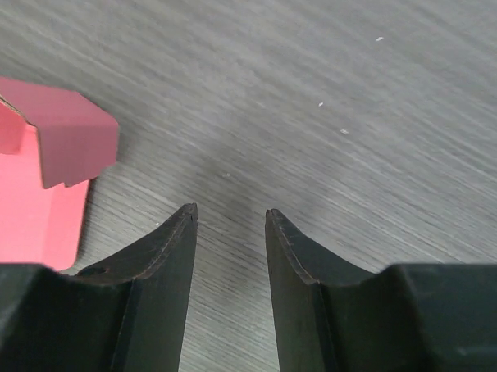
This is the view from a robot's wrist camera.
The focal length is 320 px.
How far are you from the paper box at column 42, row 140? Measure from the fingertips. Something like 8.2 cm.
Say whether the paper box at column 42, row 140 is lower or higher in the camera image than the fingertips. The paper box at column 42, row 140 is higher in the camera image.
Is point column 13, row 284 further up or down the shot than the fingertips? Point column 13, row 284 is further down in the shot.
